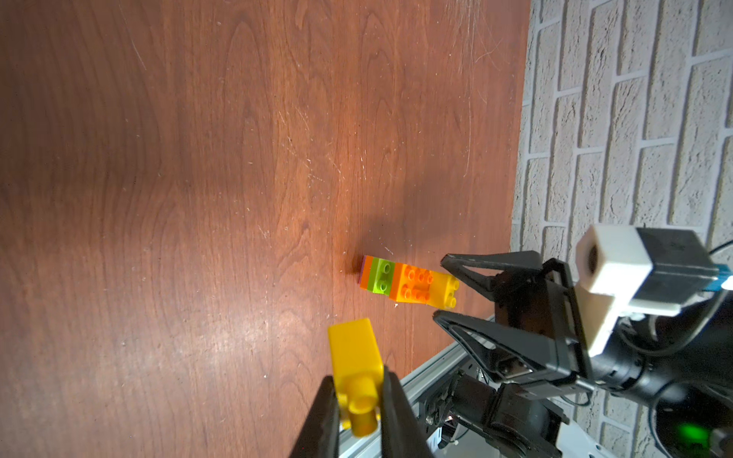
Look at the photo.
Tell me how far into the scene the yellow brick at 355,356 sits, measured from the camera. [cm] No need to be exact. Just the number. 8
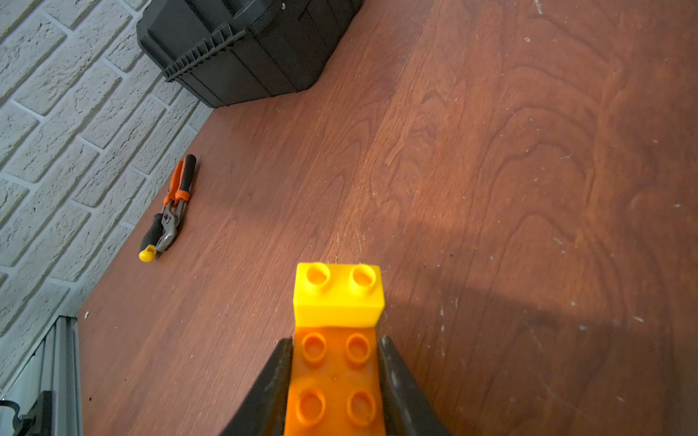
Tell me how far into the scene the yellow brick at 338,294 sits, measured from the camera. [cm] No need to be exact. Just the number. 9
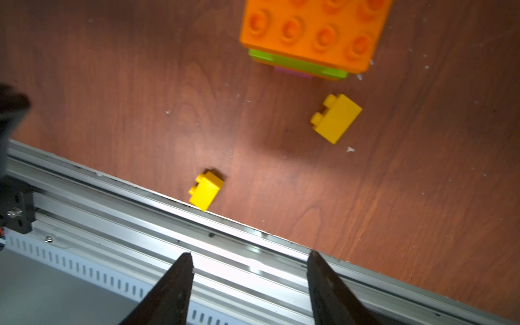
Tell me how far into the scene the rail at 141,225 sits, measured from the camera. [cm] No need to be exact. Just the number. 22
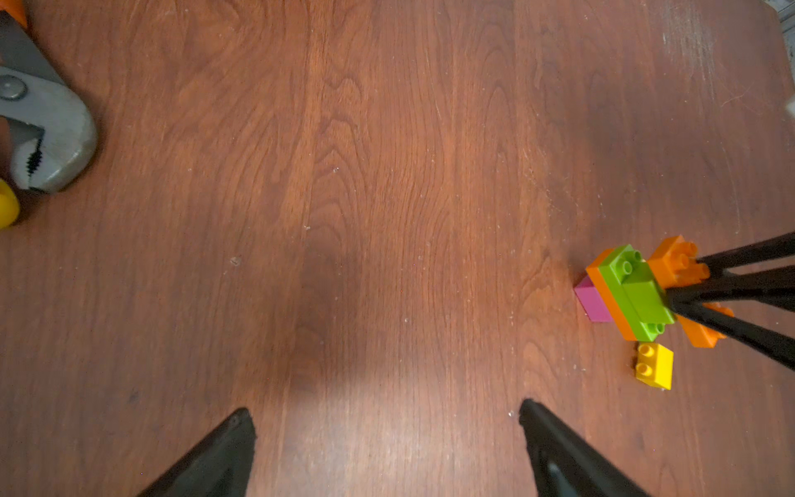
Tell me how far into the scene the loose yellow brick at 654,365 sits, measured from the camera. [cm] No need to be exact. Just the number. 24
